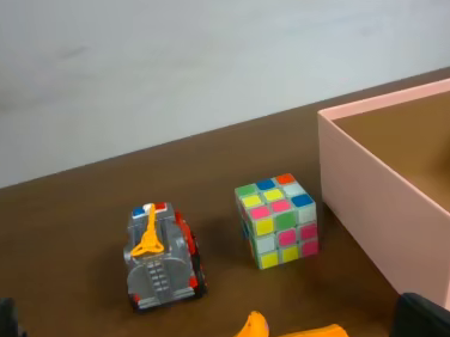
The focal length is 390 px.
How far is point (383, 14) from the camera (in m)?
0.619
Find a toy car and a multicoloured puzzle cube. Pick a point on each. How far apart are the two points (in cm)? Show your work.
Toy car: pixel (165, 274), depth ≈ 29.6 cm
Multicoloured puzzle cube: pixel (274, 202), depth ≈ 33.6 cm
Offset in the image plane ≈ 10.4 cm
Depth offset = 33.6 - 29.6 = 4.0 cm
Straight-line distance = √(offset in the image plane² + depth offset²) = √(10.4² + 4.0²) = 11.1 cm
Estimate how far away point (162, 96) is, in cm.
60.3
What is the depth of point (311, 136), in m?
0.547
